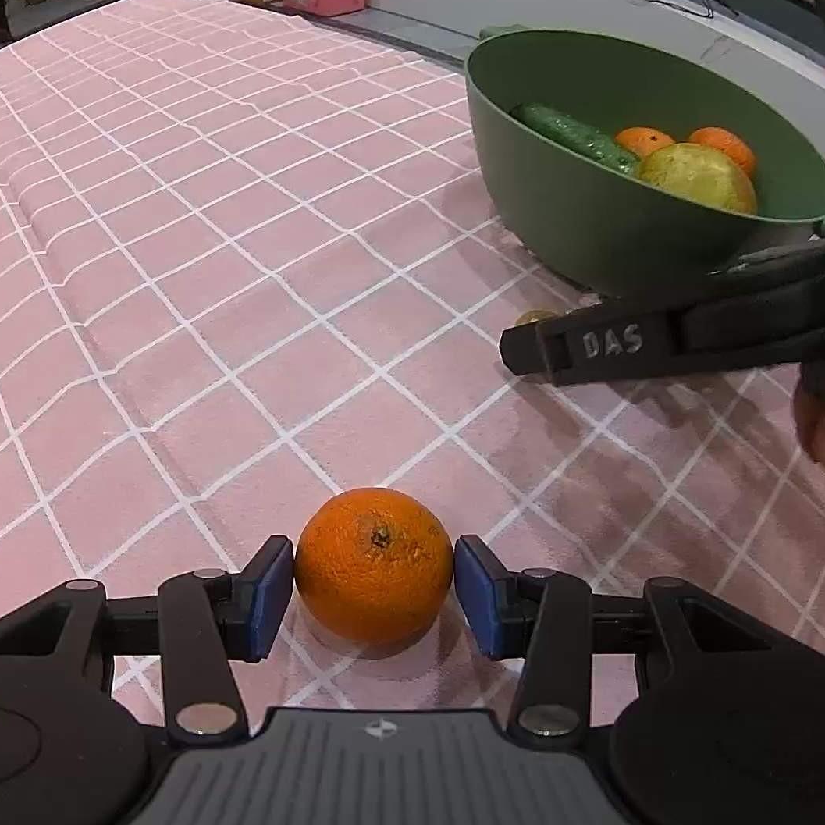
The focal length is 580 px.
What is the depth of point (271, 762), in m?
0.053
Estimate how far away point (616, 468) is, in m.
0.211
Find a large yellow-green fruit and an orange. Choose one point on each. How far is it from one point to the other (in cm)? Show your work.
Large yellow-green fruit: at (699, 173), depth ≈ 20.0 cm
Orange: at (375, 553), depth ≈ 13.9 cm
Offset in the image plane ≈ 18.8 cm
Depth offset = 20.0 − 13.9 = 6.1 cm
Total distance = √(offset in the image plane² + depth offset²) = √(18.8² + 6.1²) = 19.8 cm
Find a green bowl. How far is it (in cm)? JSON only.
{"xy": [604, 229], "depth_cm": 21.0}
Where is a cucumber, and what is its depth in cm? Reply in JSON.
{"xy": [574, 134], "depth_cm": 27.9}
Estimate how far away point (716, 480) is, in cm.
20.8
